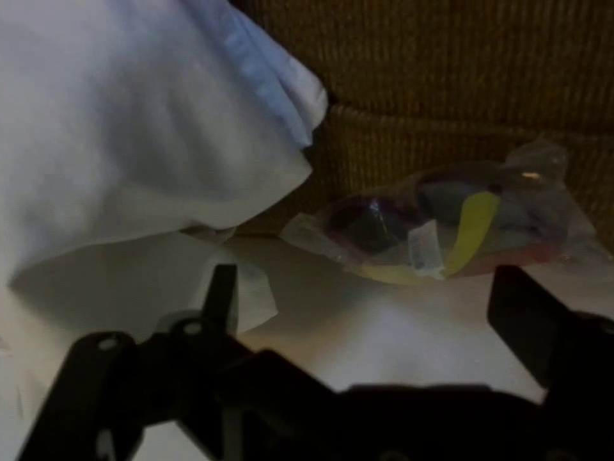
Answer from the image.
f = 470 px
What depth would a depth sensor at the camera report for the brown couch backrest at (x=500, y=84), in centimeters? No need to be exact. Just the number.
18
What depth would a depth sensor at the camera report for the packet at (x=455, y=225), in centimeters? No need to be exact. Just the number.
21
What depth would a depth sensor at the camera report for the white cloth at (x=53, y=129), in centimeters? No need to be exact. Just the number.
14
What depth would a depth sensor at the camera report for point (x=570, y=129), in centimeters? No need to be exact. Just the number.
18
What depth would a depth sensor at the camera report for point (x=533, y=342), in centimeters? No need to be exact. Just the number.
14
